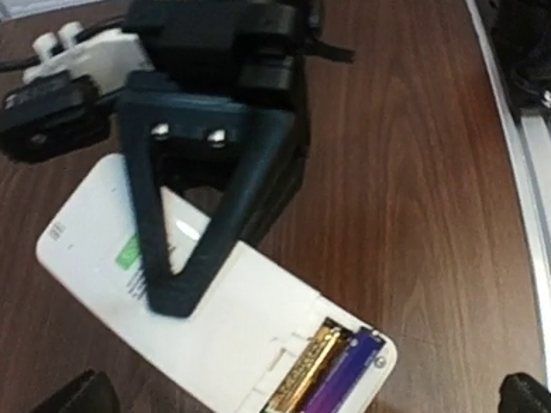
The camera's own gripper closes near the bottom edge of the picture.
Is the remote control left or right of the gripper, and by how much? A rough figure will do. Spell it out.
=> Twenty millimetres to the left.
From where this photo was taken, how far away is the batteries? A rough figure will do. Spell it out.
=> One hundred forty-nine millimetres.
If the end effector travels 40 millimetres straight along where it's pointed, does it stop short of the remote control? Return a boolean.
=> True
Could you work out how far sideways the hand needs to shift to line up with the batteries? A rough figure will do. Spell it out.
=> Two millimetres to the right.
